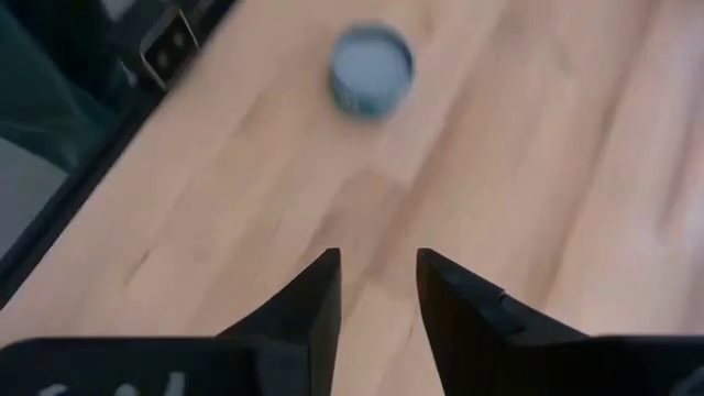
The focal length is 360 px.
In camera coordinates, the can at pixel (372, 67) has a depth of 27.0 cm.
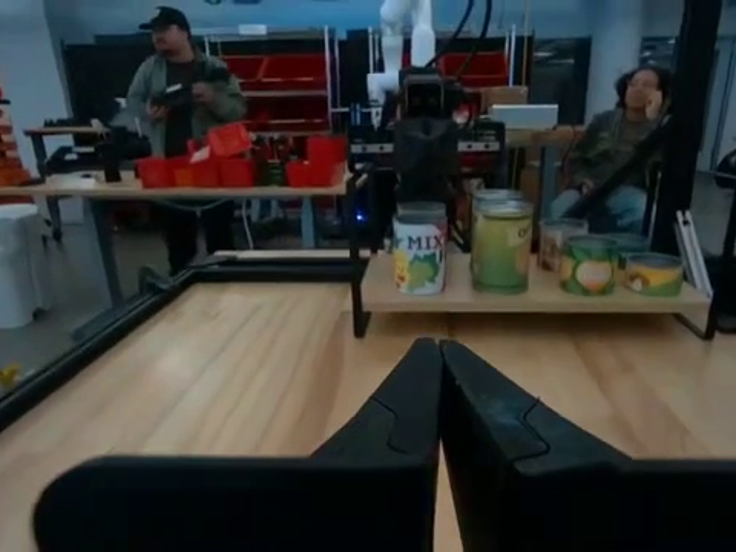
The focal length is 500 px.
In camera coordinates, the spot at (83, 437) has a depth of 43.1 cm.
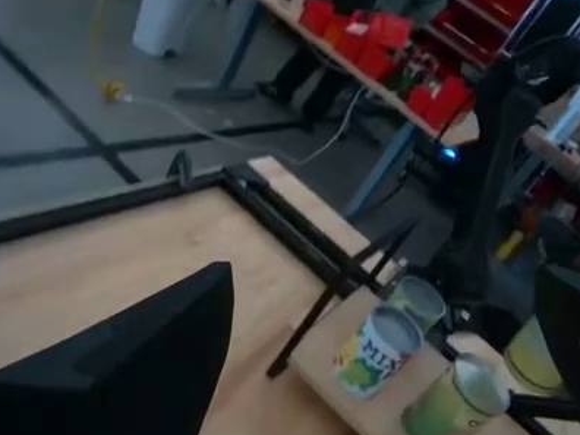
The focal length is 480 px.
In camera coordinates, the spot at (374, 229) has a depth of 273.1 cm.
